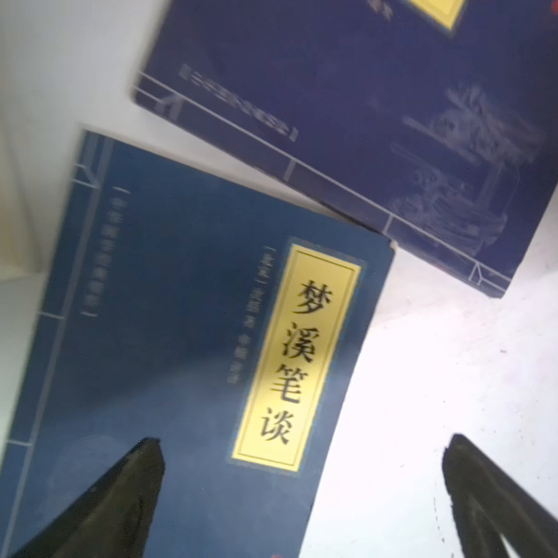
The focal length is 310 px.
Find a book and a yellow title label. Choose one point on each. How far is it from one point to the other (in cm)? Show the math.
Book: at (211, 295), depth ≈ 13.1 cm
Yellow title label: at (320, 277), depth ≈ 13.6 cm
Difference in the image plane ≈ 4.6 cm
Depth difference = 13.6 - 13.1 = 0.5 cm
Straight-line distance = √(difference in the image plane² + depth difference²) = √(4.6² + 0.5²) = 4.6 cm
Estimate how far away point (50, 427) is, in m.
0.128
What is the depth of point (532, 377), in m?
0.166
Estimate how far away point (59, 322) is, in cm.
12.4
